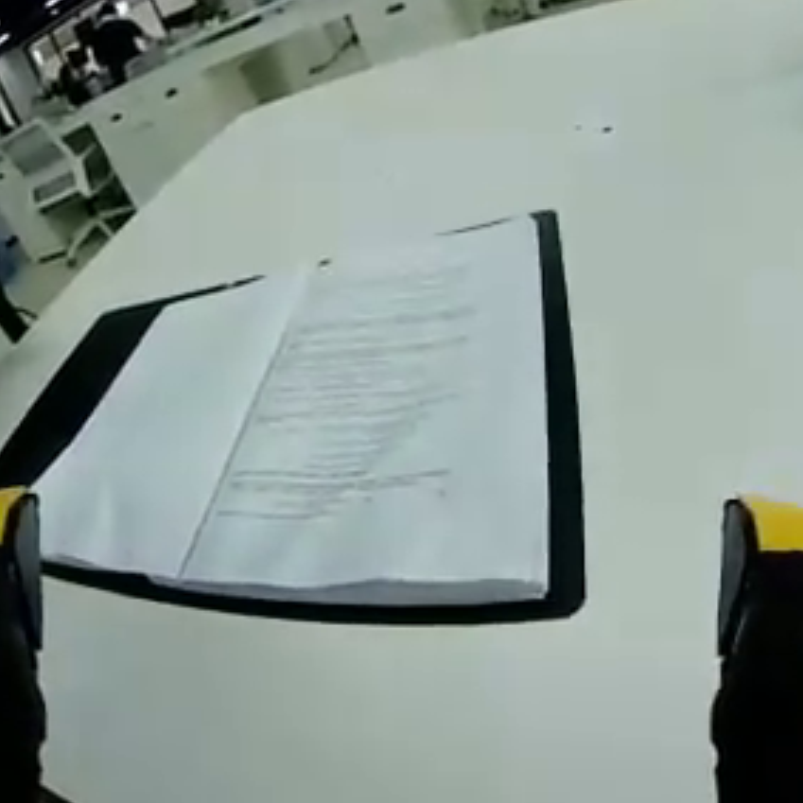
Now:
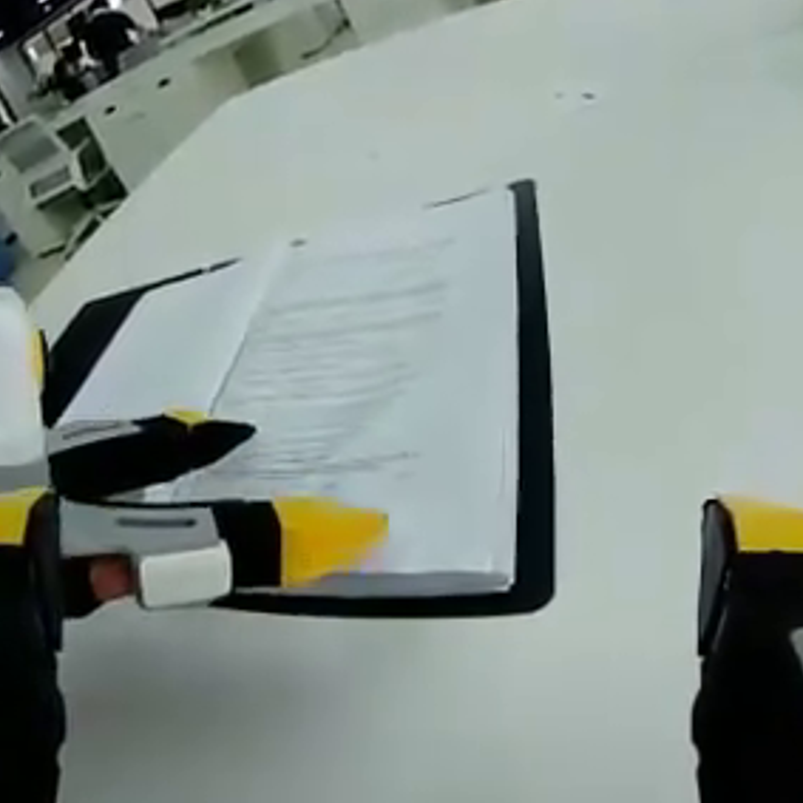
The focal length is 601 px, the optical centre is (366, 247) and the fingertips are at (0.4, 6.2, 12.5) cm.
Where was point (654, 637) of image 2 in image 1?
[680, 642]
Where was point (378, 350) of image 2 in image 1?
[410, 371]
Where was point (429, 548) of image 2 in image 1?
[466, 559]
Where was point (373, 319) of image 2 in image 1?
[403, 341]
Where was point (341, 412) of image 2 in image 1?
[375, 430]
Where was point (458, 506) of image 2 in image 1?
[493, 520]
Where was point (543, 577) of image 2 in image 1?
[574, 586]
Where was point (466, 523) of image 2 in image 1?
[502, 536]
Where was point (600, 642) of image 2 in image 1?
[631, 648]
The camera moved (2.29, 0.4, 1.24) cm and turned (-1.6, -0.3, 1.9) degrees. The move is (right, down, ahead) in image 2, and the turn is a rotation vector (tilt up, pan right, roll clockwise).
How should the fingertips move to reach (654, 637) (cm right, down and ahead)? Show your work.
Match in image 1: (680, 642)
Lens distortion: too large to triangulate
Estimated depth ≈ 15.8 cm
Right of the camera ≈ 9.9 cm
Down from the camera ≈ 13.5 cm
From the fingertips = (right, down, depth) − fingertips = (9.9, 13.5, 15.8) − (0.4, 6.2, 12.5) = (9.5, 7.3, 3.3) cm
Would the fingertips close on that exact spot? no
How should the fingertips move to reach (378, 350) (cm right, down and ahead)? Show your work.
Match in image 1: (410, 371)
Lens distortion: small
Corrected for the turn = (410, 371) rotated by (1.6, 0.3, -1.9) degrees = (417, 352)
Parallax in x = 417 − 378 = 39 px
Pixels from centre = 417 − 366 = 51 px
Depth = (focal length × move right − pixels from centre × move ahead) ÷ parallax = (601 × 2.29 − 51 × 1.24) ÷ 39 = (1376.29 − 63.24) ÷ 39 = 1313.05 ÷ 39 = 33.7 cm
Right of the camera = (x − centre x) × depth ÷ focal length = (378 − 366) × 33.7 ÷ 601 = 0.7 cm
Down from the camera = (y − centre y) × depth ÷ focal length = (350 − 247) × 33.7 ÷ 601 = 5.8 cm
From the fingertips = (right, down, depth) − fingertips = (0.7, 5.8, 33.7) − (0.4, 6.2, 12.5) = (0.3, -0.4, 21.2) cm
Would the fingertips close on that exact spot? no
